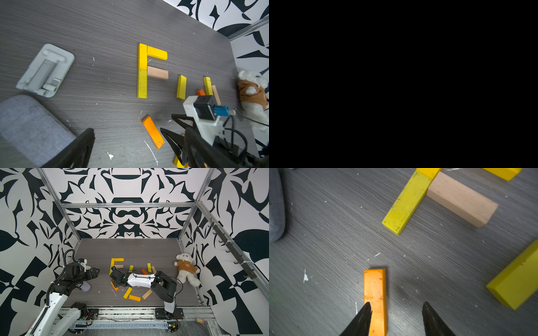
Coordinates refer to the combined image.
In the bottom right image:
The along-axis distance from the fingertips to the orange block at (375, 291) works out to 27 mm.
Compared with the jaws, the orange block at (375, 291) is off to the left.
